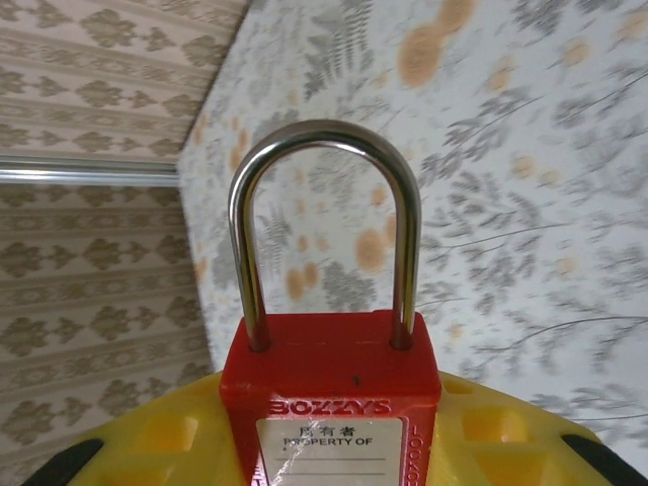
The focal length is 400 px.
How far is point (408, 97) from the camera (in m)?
0.328
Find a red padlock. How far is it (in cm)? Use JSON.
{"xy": [331, 395], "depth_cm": 7.0}
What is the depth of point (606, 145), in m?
0.216
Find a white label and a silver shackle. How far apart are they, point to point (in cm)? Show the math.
White label: pixel (347, 451), depth ~ 7.7 cm
Silver shackle: pixel (296, 137), depth ~ 6.3 cm
Gap across the image ~ 5.8 cm
Depth gap = 7.7 - 6.3 = 1.4 cm
Straight-line distance = sqrt(gap across the image**2 + depth gap**2) = sqrt(5.8**2 + 1.4**2) = 6.0 cm
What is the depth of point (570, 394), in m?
0.239
